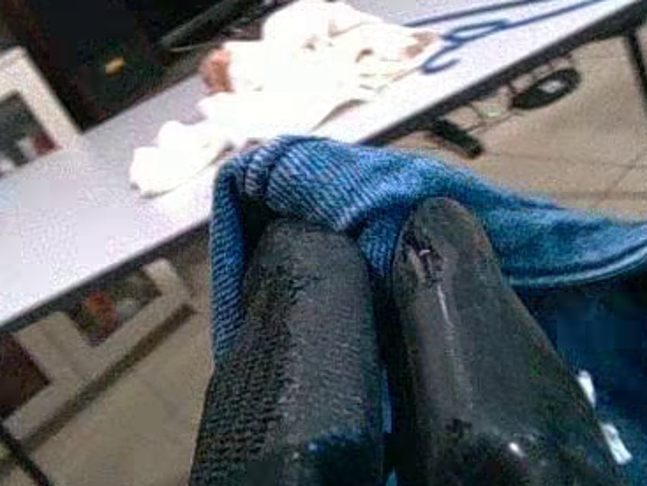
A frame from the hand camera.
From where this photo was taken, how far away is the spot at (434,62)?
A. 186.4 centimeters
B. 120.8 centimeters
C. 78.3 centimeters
C.
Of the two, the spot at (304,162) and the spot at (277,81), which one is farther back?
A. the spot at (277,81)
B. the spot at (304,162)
A.
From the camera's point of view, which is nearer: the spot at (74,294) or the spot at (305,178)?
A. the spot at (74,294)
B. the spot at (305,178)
B.
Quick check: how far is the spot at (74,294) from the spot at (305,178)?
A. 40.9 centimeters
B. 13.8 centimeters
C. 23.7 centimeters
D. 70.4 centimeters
D.
